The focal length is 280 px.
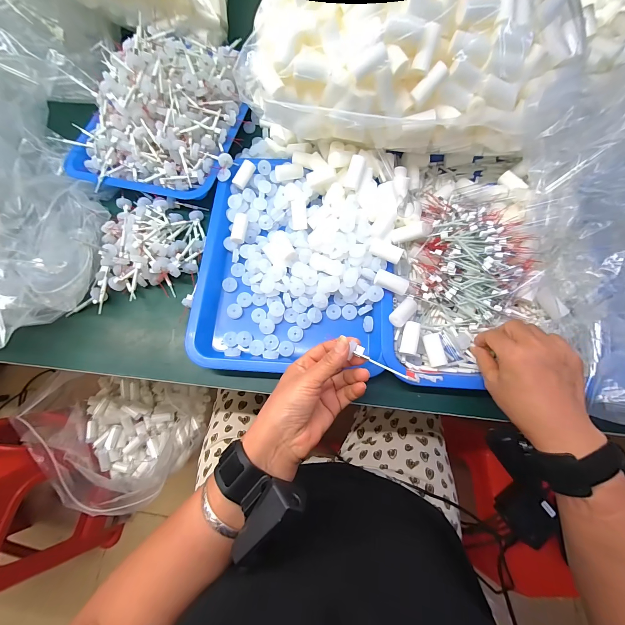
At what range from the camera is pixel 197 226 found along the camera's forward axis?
0.444 m

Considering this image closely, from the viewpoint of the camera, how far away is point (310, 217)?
16.23 inches

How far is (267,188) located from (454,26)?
11.29 inches

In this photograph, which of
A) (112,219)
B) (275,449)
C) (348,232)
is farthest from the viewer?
(112,219)

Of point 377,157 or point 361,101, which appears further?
point 377,157

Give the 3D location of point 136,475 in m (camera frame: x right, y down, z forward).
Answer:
(-0.403, 0.373, 0.647)

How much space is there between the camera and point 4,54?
451 millimetres

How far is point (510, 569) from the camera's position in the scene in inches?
19.64

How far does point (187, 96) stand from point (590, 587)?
73.4 cm

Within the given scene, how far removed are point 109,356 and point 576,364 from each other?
0.558 m

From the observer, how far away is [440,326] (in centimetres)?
37.6

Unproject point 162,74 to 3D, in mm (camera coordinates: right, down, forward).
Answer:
(-214, -341, 404)

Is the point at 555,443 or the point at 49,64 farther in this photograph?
the point at 49,64

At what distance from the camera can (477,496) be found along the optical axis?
590 millimetres

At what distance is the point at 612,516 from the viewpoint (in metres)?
0.233

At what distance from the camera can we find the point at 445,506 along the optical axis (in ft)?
1.479

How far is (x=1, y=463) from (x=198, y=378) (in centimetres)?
64.9

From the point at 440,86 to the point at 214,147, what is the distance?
1.042 feet

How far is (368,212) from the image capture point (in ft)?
1.260

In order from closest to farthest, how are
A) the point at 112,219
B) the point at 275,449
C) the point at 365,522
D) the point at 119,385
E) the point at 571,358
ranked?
the point at 275,449 → the point at 571,358 → the point at 365,522 → the point at 112,219 → the point at 119,385

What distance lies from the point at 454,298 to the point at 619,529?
24.7 cm

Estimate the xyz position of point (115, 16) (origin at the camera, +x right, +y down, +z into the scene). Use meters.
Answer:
(-0.359, -0.539, 0.514)
